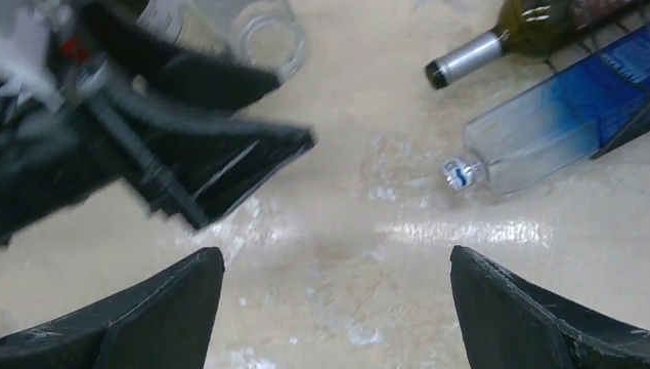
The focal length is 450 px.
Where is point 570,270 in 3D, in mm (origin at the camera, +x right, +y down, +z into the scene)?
(234, 81, 412)

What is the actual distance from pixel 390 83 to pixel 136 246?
0.35 m

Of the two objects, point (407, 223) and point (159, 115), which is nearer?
point (159, 115)

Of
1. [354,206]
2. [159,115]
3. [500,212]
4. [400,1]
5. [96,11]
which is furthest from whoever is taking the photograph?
[400,1]

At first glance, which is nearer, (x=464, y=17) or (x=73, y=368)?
(x=73, y=368)

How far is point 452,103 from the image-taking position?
476 mm

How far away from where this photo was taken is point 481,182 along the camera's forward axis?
45.0cm

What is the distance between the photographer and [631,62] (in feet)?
1.21

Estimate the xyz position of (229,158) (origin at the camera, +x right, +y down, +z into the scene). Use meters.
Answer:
(-0.050, -0.014, 0.238)

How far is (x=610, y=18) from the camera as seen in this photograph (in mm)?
408

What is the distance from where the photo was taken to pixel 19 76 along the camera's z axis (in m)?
0.19

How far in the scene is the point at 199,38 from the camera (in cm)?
45.2

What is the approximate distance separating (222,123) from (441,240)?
29.2cm

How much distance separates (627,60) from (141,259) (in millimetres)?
532

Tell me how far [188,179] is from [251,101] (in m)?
0.10

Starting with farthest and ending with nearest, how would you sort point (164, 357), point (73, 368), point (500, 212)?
point (500, 212) > point (164, 357) > point (73, 368)

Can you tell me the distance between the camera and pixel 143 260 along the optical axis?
0.52 m

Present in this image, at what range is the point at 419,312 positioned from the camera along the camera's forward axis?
1.430 ft

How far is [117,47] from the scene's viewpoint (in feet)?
0.85

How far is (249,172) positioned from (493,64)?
1.117 ft

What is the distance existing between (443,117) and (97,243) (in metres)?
0.43

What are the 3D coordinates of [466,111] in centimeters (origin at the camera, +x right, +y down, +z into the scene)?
(15.0, -7.8, 47.1)

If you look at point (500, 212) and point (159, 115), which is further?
point (500, 212)
